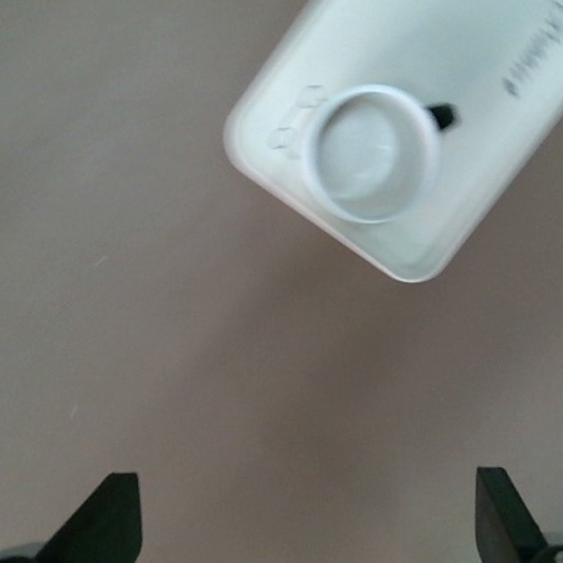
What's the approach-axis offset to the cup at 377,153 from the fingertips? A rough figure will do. around 33cm
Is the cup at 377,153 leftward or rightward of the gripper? right
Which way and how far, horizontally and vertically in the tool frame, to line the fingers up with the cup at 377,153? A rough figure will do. 4cm right / 13cm up
